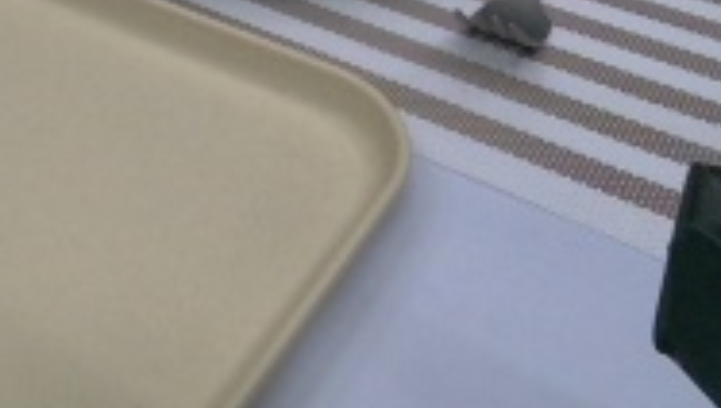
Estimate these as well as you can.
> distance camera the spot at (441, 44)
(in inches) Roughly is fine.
Roughly 10 in
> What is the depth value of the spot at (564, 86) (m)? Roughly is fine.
Roughly 0.26 m
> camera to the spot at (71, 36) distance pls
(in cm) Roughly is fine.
Roughly 24 cm
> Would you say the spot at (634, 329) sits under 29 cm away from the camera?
Yes
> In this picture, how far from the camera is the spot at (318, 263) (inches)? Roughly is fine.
Roughly 8 in
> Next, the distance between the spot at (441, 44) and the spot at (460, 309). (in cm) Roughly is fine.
Roughly 10 cm
